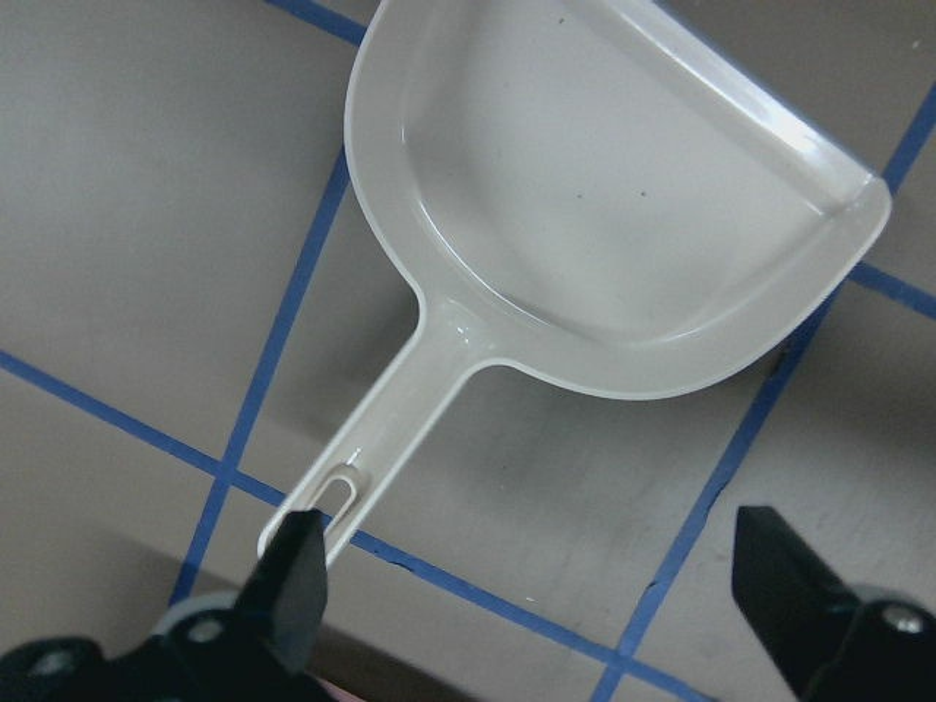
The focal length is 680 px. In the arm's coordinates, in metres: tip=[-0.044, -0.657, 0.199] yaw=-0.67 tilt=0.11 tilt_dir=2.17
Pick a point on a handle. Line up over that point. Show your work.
Handle: at (446, 350)
Spot straight below the gripper: (550, 367)
Error right in the image: about -0.048 m
Error up in the image: about 0.011 m
Image right, in the arm's axes = (cos(yaw), sin(yaw)) = (cos(-0.67), sin(-0.67)) = (0.784, -0.621)
Image up, in the arm's axes = (-sin(yaw), cos(yaw)) = (0.621, 0.784)
Move = error right * image right + error up * image up = -0.048 * (0.784, -0.621) + 0.011 * (0.621, 0.784) = (-0.031, 0.038) m
Target = tip + move = (-0.044, -0.657) + (-0.031, 0.038) = (-0.075, -0.619) m
Distance to move = sqrt((-0.031)^2 + 0.038^2) = 0.049 m
Lined up to begin with (within 0.02 m)? 0.049 >= 0.02, so no
